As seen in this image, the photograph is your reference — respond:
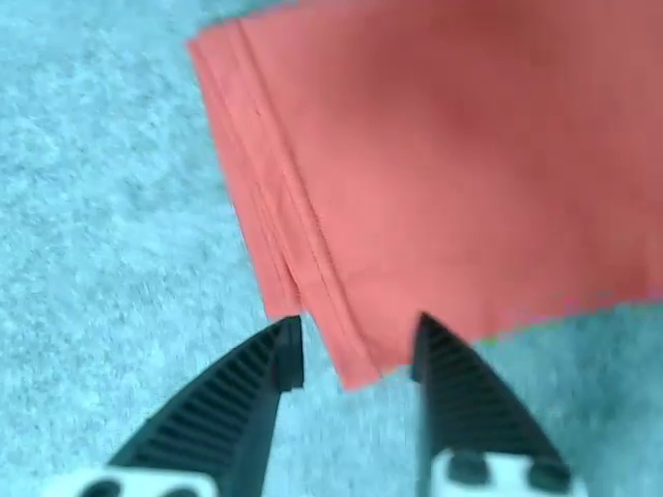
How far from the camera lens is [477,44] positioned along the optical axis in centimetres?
19.4

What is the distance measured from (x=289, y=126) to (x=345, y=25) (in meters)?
0.047

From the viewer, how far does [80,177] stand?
21.8 cm

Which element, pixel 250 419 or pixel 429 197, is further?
pixel 429 197

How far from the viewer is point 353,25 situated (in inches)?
7.65

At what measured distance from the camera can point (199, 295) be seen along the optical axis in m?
0.230

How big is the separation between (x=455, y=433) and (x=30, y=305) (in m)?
0.231

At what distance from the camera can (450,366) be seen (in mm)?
107

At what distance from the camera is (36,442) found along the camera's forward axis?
0.257 meters

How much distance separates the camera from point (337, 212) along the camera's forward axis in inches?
8.44

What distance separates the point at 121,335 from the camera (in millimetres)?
238

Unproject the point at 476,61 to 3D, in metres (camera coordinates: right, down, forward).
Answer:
(0.061, -0.078, 0.196)

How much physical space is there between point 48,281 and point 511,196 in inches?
8.85

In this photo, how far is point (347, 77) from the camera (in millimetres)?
200

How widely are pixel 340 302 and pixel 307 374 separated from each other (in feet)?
0.143

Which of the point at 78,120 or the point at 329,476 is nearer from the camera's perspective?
the point at 78,120

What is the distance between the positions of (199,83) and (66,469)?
222 mm

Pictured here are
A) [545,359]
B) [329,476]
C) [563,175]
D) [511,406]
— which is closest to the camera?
[511,406]

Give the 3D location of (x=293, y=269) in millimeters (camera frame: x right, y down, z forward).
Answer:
(-17, 10, 221)

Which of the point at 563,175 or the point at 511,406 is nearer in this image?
the point at 511,406

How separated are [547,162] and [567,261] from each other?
0.047m

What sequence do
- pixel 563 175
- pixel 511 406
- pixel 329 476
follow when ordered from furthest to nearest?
pixel 329 476, pixel 563 175, pixel 511 406

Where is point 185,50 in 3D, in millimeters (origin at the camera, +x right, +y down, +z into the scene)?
(-62, -85, 201)
